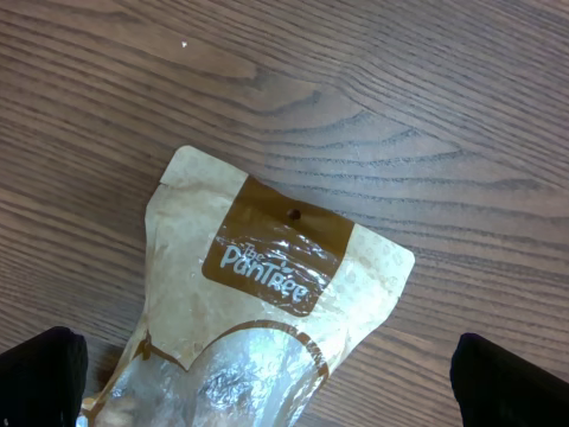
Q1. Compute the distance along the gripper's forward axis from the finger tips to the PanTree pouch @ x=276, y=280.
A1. 109 mm

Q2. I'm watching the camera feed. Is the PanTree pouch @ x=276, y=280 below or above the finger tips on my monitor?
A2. above

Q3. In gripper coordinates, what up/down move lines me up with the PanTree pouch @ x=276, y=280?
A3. down: 57 mm

